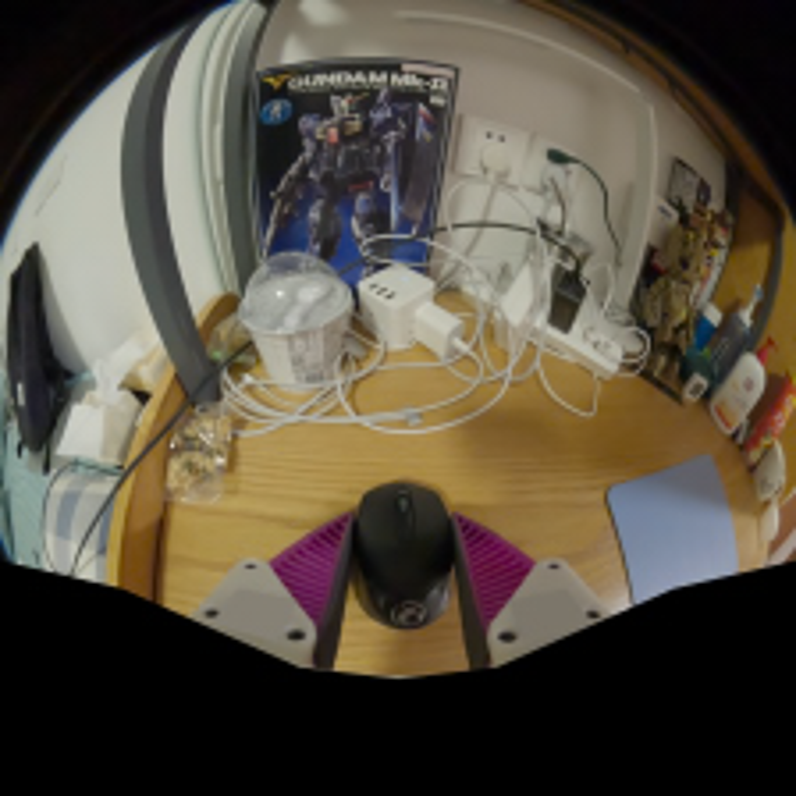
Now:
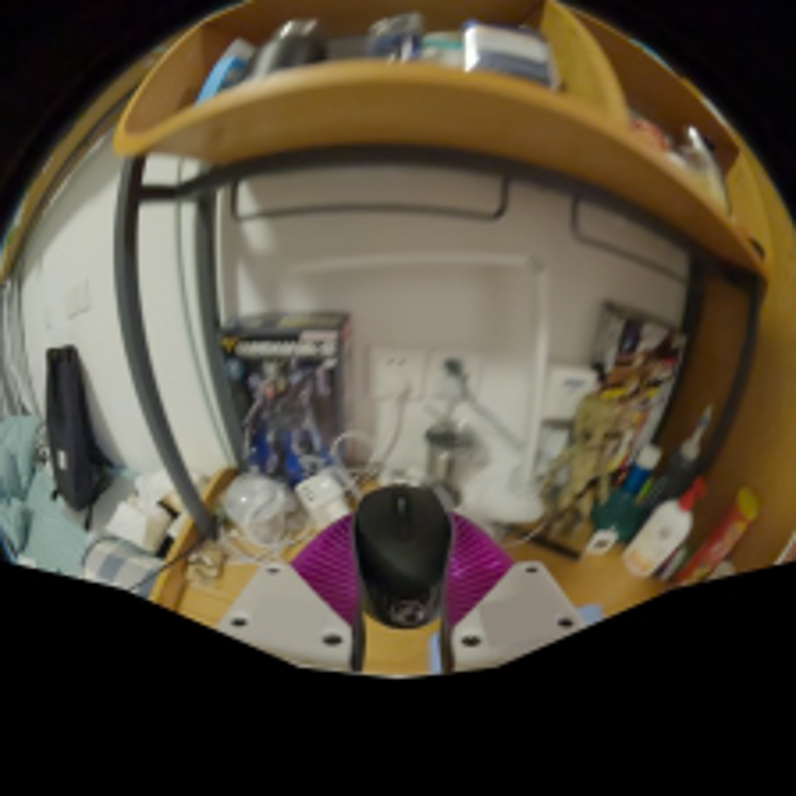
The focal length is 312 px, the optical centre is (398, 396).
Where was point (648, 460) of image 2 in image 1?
[713, 316]
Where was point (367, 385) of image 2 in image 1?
[454, 159]
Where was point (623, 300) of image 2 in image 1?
[691, 164]
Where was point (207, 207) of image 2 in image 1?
out of view
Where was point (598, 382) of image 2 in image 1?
[680, 221]
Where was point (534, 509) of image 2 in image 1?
[634, 341]
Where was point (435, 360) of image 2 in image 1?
[538, 146]
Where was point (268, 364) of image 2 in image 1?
[338, 98]
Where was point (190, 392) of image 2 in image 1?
[176, 198]
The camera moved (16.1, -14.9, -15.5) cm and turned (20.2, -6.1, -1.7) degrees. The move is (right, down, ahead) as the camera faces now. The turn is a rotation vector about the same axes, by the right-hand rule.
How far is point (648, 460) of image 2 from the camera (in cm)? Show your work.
In image 1: (713, 316)
Lens distortion: too large to triangulate
Estimated depth ≈ 44.1 cm
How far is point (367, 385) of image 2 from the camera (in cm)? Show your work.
In image 1: (454, 159)
Lens distortion: too large to triangulate
Estimated depth ≈ 51.7 cm
